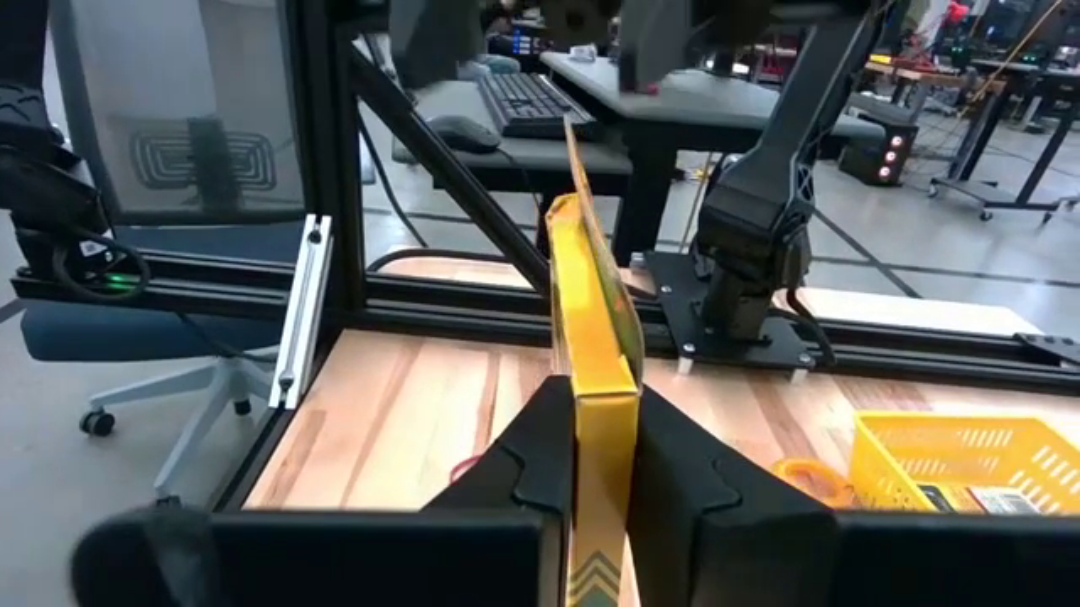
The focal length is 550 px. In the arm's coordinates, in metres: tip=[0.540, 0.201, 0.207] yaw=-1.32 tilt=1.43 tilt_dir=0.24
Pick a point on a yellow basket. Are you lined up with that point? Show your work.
Yellow basket: pixel (917, 447)
Going straight down, the gripper lands at: (593, 398)
Gap right in the picture ≈ 0.274 m
Gap up in the picture ≈ 0.207 m (measured in the arm's xy plane; from this camera angle, the point appears below the landing spot)
Picture right, in the arm's axes = (cos(yaw), sin(yaw)) = (cos(-1.32), sin(-1.32)) = (0.248, -0.969)
Picture up, in the arm's axes = (-sin(yaw), cos(yaw)) = (0.969, 0.248)
Move = gap right × picture right + gap up × picture up = 0.274 × (0.248, -0.969) + 0.207 × (0.969, 0.248) = (0.269, -0.214) m
New position = tip + move = (0.540, 0.201) + (0.269, -0.214) = (0.809, -0.013) m
Length of the move = √(0.269² + (-0.214)²) = 0.344 m
Lined up (within 0.02 m)? 0.344 ≥ 0.02, so no
